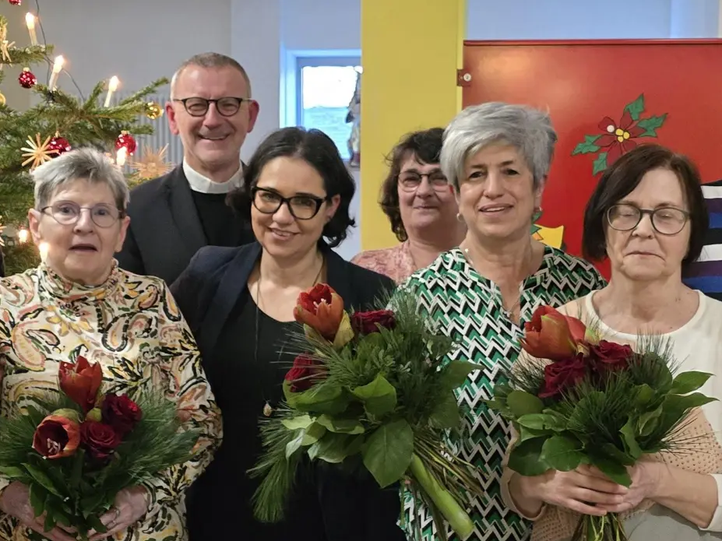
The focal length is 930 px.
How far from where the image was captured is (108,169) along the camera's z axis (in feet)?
6.60

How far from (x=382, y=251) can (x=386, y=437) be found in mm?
1244

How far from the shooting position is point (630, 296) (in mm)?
1771

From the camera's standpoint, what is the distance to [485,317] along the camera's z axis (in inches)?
75.0

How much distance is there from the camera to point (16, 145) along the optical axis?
3094 millimetres

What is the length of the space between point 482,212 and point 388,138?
221cm

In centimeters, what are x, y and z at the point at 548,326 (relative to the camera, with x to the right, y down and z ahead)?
(31, 9, 155)

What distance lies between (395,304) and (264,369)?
436 millimetres

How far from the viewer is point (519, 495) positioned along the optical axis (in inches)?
67.5

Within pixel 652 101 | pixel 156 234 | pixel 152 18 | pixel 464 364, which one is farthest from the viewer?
pixel 152 18

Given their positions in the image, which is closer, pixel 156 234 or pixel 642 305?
pixel 642 305

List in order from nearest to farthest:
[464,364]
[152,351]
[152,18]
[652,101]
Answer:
[464,364]
[152,351]
[652,101]
[152,18]

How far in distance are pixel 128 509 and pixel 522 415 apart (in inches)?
31.3

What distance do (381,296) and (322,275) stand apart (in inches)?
5.7

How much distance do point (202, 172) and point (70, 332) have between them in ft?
3.25

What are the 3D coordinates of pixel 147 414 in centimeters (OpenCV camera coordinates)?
(-40, 27, 175)

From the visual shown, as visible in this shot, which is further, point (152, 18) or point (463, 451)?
point (152, 18)

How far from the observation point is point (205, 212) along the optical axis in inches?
109

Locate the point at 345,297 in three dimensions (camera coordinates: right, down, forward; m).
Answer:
(-0.04, 0.06, 2.13)

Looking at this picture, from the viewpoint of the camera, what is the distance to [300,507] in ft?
6.91

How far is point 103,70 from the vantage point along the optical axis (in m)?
8.79

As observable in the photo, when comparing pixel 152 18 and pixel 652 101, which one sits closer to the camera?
pixel 652 101

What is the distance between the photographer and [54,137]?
303 cm
